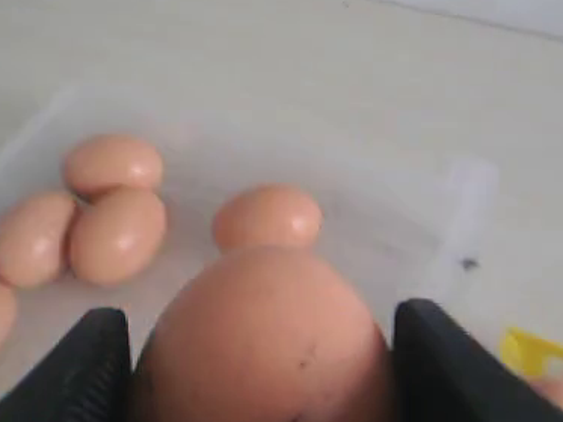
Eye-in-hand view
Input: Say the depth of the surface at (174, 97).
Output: About 49.2 cm.
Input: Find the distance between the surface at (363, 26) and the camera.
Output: About 52.1 cm.
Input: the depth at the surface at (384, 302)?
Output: About 38.2 cm.
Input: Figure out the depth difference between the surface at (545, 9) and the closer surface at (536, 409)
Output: About 39.6 cm.
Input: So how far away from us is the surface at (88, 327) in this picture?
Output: About 10.8 cm.
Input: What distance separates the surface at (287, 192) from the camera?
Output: About 37.8 cm.
